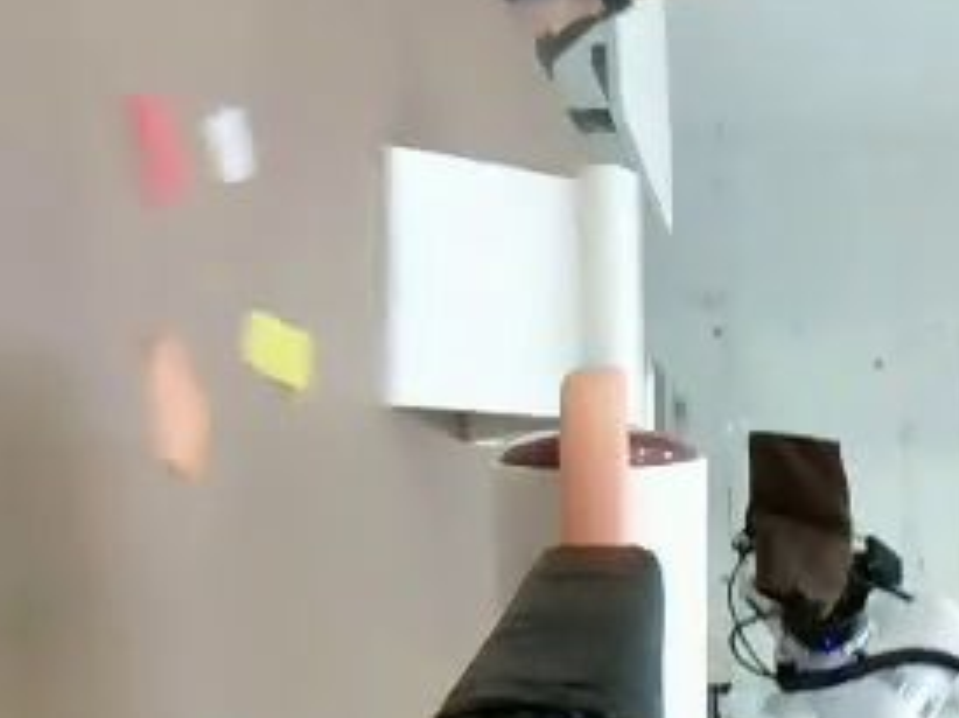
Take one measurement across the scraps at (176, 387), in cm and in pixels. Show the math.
Actual size ≈ 3.5 cm
Endpoints: (176, 337), (176, 474)
Size in pixels = 474 - 337 = 137 px
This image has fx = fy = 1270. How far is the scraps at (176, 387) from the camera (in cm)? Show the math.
Depth = focal length · actual size / size in pixels = 1270 · 3.5 / 137 = 32.4 cm
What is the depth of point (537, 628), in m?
0.124
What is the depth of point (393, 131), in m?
0.493
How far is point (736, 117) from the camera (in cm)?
400.1
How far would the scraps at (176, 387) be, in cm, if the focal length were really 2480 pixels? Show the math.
Depth = focal length · actual size / size in pixels = 2480 · 3.5 / 137 = 63.4 cm
